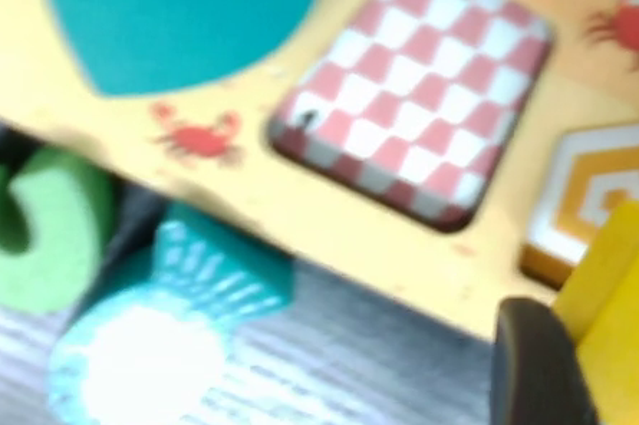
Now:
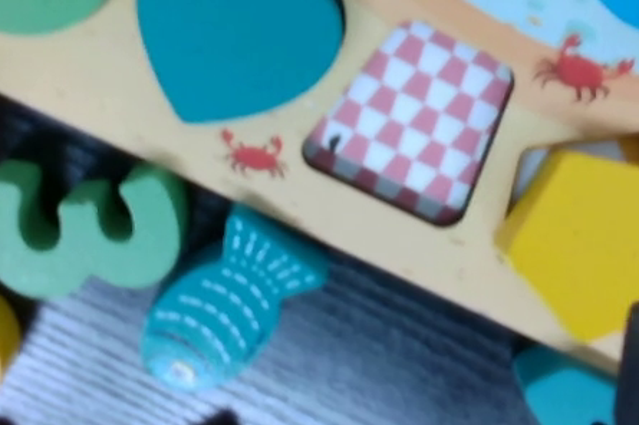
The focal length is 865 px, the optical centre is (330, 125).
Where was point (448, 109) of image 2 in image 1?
[462, 77]
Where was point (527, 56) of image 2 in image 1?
[575, 6]
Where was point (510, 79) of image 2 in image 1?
[549, 37]
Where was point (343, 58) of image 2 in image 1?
[324, 5]
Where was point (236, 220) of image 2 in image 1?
[172, 227]
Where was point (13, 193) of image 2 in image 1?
out of view
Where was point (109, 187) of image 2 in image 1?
[3, 178]
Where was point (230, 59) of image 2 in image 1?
[165, 5]
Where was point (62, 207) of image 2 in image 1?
out of view
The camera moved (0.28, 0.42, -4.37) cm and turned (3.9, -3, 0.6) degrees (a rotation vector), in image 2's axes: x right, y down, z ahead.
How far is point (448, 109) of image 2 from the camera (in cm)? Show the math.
Same point in image 1: (462, 77)
Lens distortion: small
Without the rotation = (462, 77) rotated by (-3.9, 3, -0.6) degrees = (508, 134)
Disparity in x = 508 - 448 = 60 px
Pixels from centre = 508 - 330 = 178 px
Depth = (focal length * move right - pixels from centre * move ahead) / disparity = (865 * 0.28 - 178 * (-4.37)) / 60 = (242.2 - (-777.86)) / 60 = 1020.06 / 60 = 17.0 cm
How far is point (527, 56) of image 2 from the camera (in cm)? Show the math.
Same point in image 1: (575, 6)
Lens distortion: small
Without the rotation = (575, 6) rotated by (-3.9, 3, -0.6) degrees = (622, 61)
Disparity in x = 622 - 527 = 95 px
Pixels from centre = 622 - 330 = 292 px
Depth = (focal length * move right - pixels from centre * move ahead) / disparity = (865 * 0.28 - 292 * (-4.37)) / 95 = (242.2 - (-1276.04)) / 95 = 1518.24 / 95 = 16.0 cm
